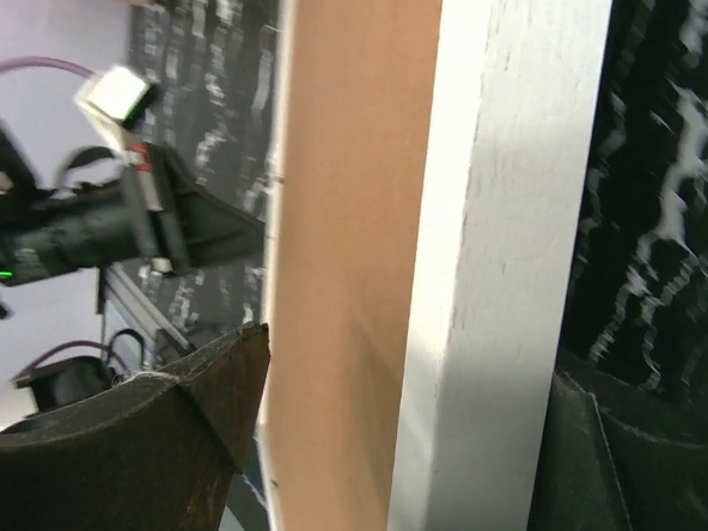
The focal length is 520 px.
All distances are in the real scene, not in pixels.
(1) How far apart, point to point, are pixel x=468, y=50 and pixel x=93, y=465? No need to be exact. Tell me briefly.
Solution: Looks like 0.09 meters.
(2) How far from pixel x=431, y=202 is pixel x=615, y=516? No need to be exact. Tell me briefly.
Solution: About 0.06 meters, straight-line.
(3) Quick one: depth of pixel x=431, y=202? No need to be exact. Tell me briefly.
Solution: Roughly 0.10 meters from the viewpoint.
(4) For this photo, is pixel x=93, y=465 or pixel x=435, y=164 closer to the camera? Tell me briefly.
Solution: Pixel x=93, y=465.
